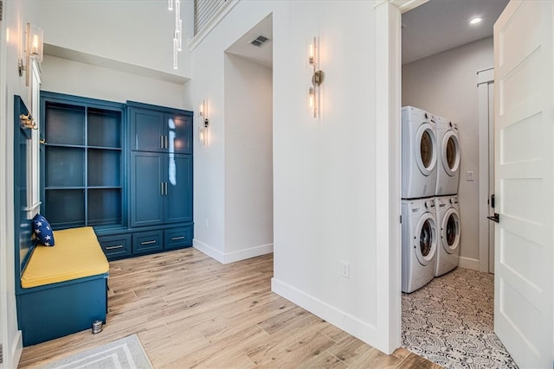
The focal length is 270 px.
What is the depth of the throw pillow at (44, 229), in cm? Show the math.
Edges: (37, 213), (50, 246)
Physical size ≈ 33.9 cm
Size in the image = sqrt((50 - 37)^2 + (246 - 213)^2) = 35 px
Depth = focal length * physical size / size in the image = 270 * 33.9 / 35 = 261.5 cm
